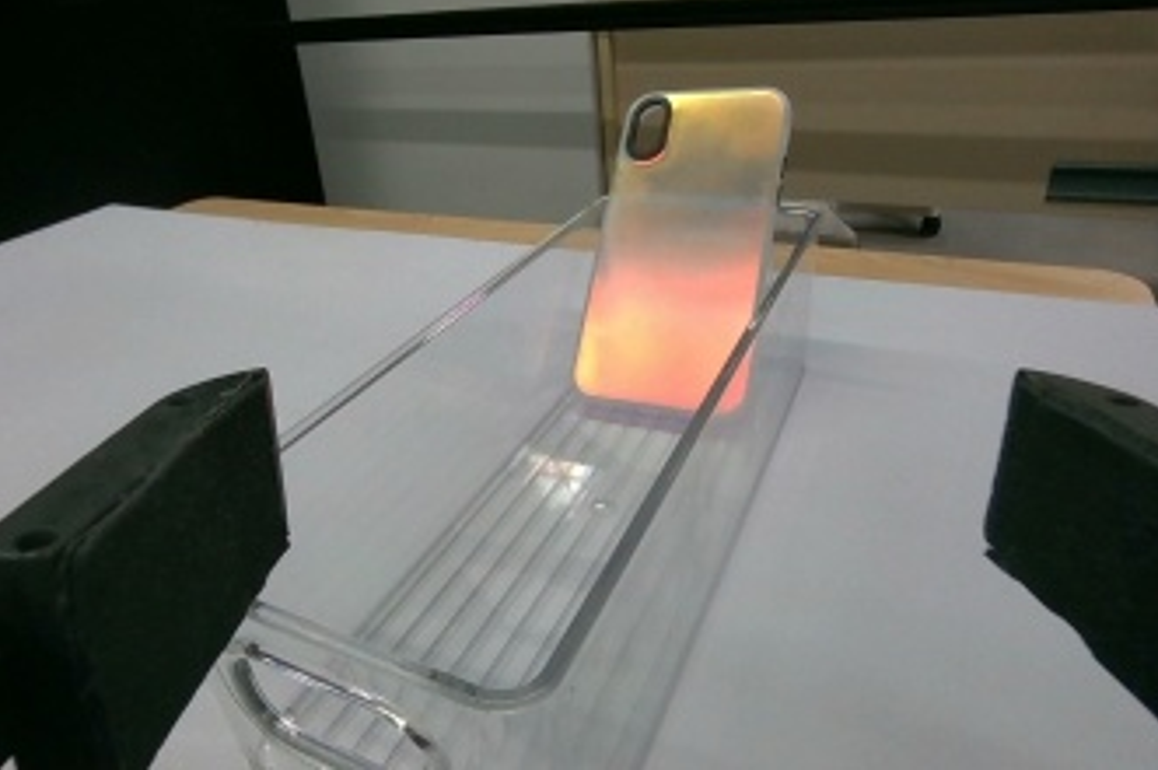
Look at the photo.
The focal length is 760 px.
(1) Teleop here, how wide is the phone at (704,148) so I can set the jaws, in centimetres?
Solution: 7.1
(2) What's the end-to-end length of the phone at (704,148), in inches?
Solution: 5.5
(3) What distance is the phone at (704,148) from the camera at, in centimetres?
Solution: 32.6
